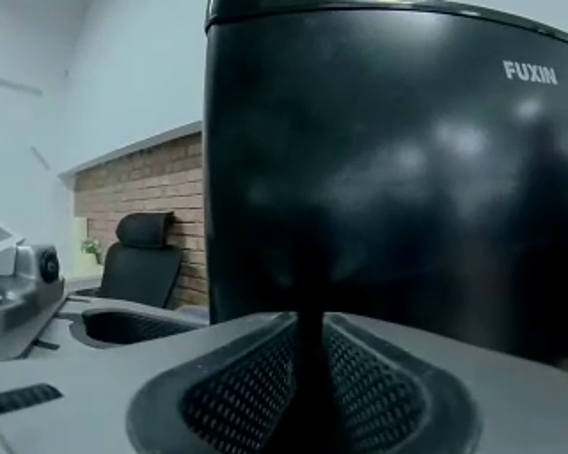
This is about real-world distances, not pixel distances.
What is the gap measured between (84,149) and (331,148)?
2.05 meters

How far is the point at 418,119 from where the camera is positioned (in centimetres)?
10.5

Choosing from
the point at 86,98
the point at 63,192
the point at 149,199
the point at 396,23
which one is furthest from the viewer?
the point at 63,192

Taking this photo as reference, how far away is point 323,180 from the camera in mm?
111

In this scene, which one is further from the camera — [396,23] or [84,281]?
[84,281]

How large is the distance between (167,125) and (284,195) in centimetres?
112.9

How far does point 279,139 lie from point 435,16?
10.6 centimetres

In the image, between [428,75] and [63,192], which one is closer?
[428,75]

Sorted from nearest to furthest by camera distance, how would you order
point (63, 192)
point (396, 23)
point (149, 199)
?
point (396, 23)
point (149, 199)
point (63, 192)

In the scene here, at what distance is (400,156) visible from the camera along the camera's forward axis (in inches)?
4.25

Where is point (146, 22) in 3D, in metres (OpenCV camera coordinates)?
(-0.795, -1.103, 1.154)

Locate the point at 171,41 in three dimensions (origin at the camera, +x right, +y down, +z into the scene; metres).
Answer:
(-0.544, -0.840, 1.027)

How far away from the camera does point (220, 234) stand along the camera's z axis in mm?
116

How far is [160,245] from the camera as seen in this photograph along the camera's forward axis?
1113mm

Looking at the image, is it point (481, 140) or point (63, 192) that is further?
point (63, 192)

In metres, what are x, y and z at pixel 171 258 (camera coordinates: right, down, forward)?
(-0.461, 0.134, 1.077)

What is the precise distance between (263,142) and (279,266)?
2.11 inches

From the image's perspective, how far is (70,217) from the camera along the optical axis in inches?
79.08

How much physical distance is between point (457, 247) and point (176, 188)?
4.171ft

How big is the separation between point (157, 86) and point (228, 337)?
1.33 meters

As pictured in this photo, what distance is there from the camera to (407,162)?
0.11 meters

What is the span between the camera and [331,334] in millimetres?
106

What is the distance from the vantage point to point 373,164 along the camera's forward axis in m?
0.11
